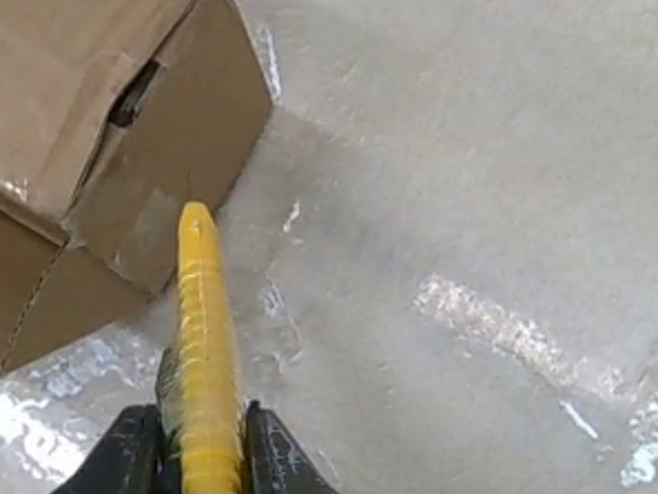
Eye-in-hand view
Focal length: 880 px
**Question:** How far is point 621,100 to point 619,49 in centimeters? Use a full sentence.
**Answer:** The 3D distance between point 621,100 and point 619,49 comes to 1.5 cm.

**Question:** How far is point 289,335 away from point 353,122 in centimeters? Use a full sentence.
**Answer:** The Euclidean distance from point 289,335 to point 353,122 measures 6.6 cm.

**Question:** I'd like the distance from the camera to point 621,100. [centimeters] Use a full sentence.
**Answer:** Judging by eye, point 621,100 is 25.6 cm from the camera.

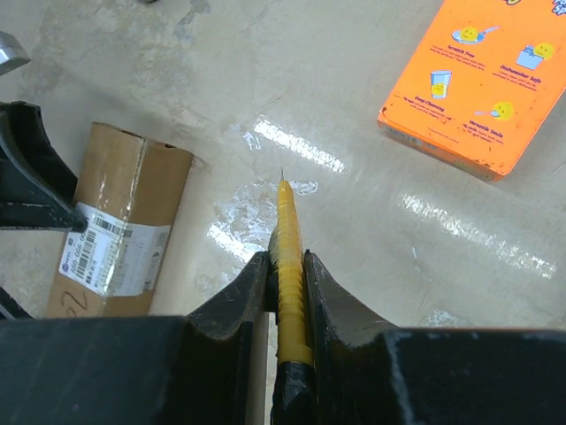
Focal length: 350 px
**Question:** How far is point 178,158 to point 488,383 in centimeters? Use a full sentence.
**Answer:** The 3D distance between point 178,158 and point 488,383 comes to 35.3 cm.

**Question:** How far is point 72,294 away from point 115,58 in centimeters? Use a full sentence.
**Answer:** The Euclidean distance from point 72,294 to point 115,58 measures 28.7 cm.

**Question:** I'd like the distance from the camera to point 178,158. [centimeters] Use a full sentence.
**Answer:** Judging by eye, point 178,158 is 35.0 cm from the camera.

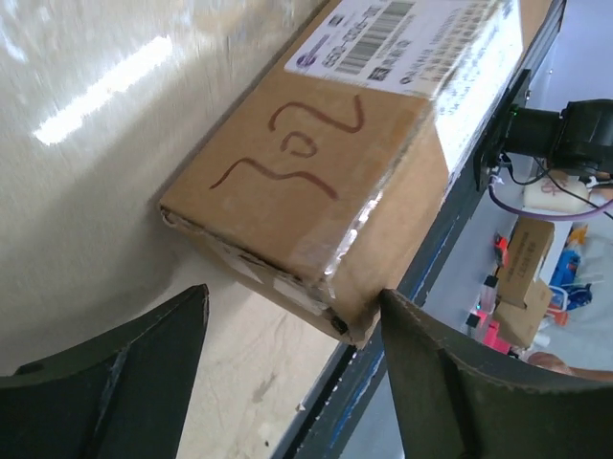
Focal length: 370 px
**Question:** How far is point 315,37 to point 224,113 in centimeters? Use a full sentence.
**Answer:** The 3D distance between point 315,37 and point 224,113 comes to 5.1 cm.

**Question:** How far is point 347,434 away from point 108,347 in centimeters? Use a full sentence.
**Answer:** The Euclidean distance from point 347,434 to point 108,347 measures 38.7 cm.

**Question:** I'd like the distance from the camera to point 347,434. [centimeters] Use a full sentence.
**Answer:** Judging by eye, point 347,434 is 40.7 cm from the camera.

